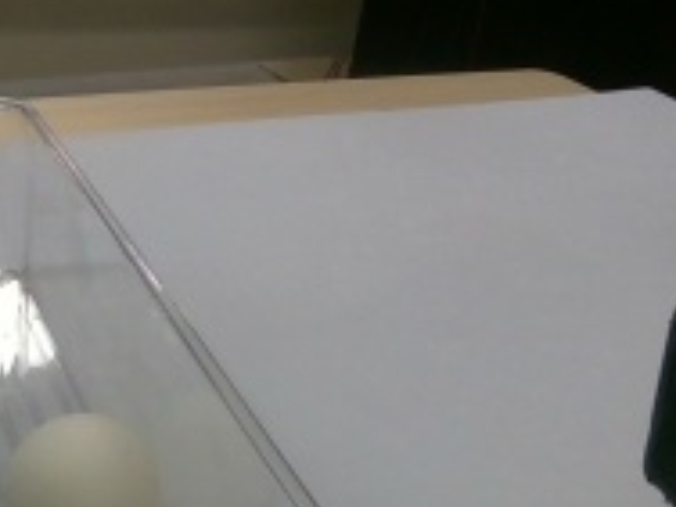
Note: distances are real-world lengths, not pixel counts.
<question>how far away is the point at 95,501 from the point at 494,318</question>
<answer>Approx. 218 mm.</answer>
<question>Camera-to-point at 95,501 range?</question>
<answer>Approx. 179 mm.</answer>
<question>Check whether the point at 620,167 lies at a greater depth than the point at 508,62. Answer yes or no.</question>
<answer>No.</answer>
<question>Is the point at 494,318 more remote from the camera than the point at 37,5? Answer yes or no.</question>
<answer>No.</answer>
